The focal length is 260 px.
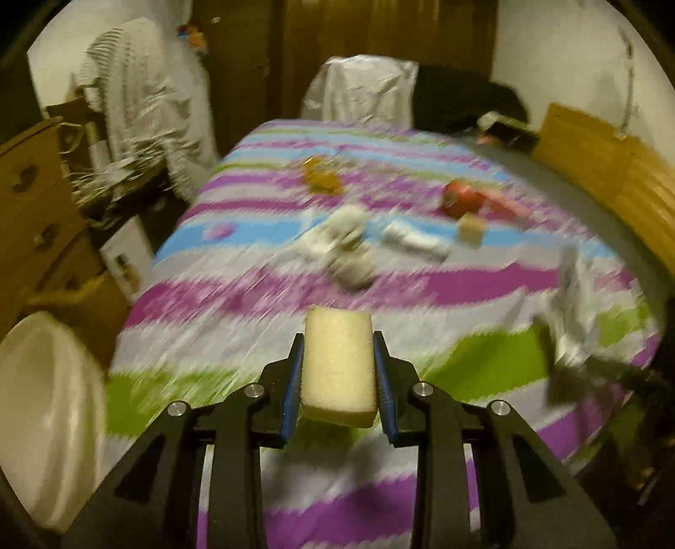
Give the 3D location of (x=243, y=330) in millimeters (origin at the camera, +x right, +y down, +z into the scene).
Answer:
(-77, 41, 195)

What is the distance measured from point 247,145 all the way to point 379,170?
1.359ft

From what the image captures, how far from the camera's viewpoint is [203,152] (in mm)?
1341

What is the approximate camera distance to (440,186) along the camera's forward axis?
527mm

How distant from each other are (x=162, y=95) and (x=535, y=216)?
1.59m

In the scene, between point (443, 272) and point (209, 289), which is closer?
point (209, 289)

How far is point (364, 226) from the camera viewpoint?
0.31m

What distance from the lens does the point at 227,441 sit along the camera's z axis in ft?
0.18

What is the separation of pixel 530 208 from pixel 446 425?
2.256ft

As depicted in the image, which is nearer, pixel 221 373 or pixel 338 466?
pixel 338 466

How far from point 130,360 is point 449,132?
1953 millimetres

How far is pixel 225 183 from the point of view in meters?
0.43

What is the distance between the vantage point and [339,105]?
52.43 inches

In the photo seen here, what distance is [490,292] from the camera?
25.5 centimetres

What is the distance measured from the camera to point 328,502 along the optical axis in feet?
0.34

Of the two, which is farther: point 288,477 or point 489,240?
point 489,240

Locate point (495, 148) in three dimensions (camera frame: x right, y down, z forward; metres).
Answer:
(0.936, -0.788, 1.209)

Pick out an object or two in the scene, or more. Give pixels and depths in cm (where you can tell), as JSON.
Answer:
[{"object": "white bag", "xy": [47, 418]}, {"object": "orange scrap", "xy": [323, 177], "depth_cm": 41.6}, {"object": "small tan cube", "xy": [471, 230], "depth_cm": 33.1}, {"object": "pale sponge", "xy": [340, 365], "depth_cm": 11.0}, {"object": "flat white packet", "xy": [416, 240], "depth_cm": 29.8}]
